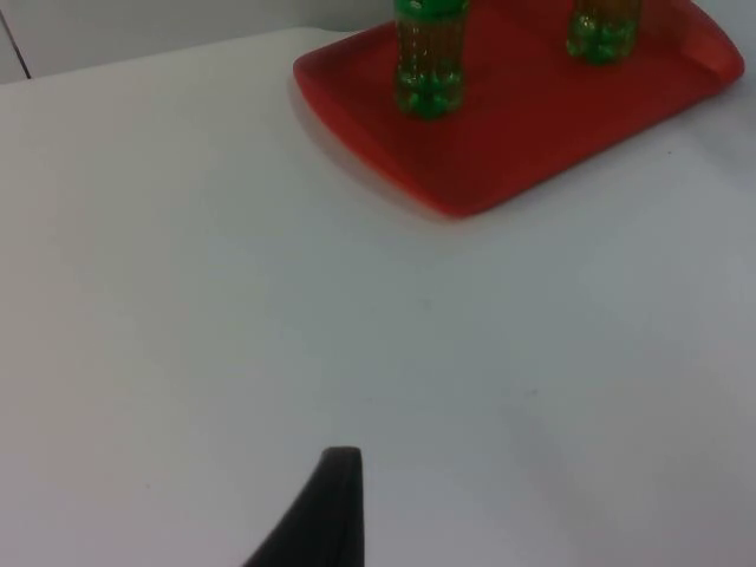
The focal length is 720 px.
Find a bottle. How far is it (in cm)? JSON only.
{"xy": [429, 79], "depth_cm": 61.0}
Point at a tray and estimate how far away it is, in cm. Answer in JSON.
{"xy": [541, 111], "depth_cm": 64.3}
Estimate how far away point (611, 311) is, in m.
0.505
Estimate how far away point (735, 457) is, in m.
0.433
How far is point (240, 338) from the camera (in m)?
0.492
